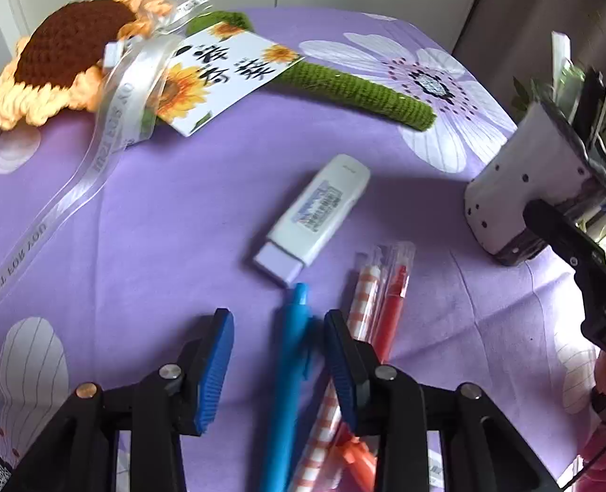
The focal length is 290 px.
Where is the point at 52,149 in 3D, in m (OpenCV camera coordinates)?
(-0.195, -0.076, 0.154)

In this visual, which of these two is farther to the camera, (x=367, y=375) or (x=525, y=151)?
(x=525, y=151)

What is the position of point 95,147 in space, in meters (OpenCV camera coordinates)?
(-0.128, -0.062, 0.140)

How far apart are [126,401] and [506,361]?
185 millimetres

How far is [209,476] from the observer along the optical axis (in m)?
0.090

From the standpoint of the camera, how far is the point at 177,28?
0.174 meters

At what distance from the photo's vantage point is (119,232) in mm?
134

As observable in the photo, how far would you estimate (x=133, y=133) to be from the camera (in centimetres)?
14.4

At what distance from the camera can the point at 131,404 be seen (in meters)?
0.061

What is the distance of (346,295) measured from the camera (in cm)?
13.6

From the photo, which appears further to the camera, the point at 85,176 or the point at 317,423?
the point at 85,176

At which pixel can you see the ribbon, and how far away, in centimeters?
(46, 229), 12.7 centimeters

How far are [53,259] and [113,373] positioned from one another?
0.256 feet

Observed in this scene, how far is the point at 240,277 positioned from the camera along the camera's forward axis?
133 millimetres

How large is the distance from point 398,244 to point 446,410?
10.1 cm

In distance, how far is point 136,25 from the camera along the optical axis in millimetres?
149

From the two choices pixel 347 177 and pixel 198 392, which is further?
pixel 347 177

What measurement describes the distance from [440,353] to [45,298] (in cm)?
21.2
